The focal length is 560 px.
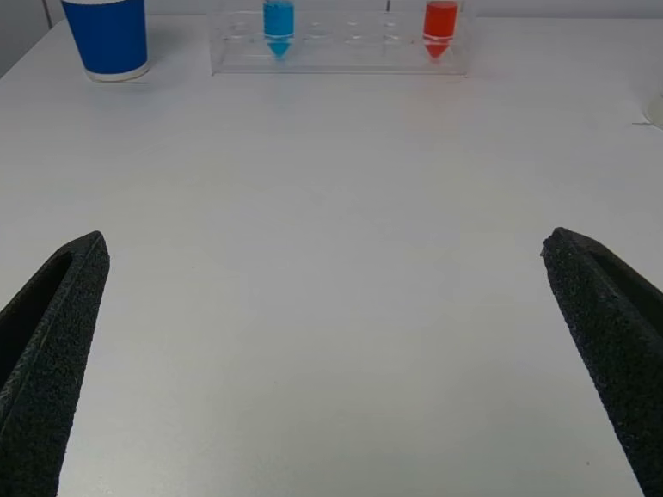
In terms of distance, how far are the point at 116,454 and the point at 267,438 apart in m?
0.06

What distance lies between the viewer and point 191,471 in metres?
0.22

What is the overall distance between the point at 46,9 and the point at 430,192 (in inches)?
22.01

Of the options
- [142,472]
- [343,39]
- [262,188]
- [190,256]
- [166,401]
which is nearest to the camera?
[142,472]

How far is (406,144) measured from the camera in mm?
425

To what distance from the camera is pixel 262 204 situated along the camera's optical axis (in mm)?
360

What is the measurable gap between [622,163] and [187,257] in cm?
31.5

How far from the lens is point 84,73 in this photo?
0.51m

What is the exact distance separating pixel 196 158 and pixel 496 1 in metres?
0.45

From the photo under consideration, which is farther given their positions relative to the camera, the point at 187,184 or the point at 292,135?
the point at 292,135

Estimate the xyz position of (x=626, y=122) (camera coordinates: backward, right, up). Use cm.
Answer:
(-46.4, 23.5, 10.1)

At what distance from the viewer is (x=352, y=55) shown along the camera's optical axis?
1.776 feet

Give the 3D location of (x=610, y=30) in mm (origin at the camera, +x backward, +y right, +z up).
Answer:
(-634, 304, 238)

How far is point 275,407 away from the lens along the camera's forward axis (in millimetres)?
244

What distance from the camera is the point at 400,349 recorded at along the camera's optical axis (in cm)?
27.2

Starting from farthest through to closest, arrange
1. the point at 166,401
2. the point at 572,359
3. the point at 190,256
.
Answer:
1. the point at 190,256
2. the point at 572,359
3. the point at 166,401

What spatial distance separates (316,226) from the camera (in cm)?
34.4

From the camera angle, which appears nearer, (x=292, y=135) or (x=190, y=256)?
(x=190, y=256)

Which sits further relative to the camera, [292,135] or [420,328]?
[292,135]

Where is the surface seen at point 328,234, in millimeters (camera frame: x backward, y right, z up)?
(-339, -2, 8)

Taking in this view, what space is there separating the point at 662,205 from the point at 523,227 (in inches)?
4.01

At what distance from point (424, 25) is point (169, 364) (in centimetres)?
41.9

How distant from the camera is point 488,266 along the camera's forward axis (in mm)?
323
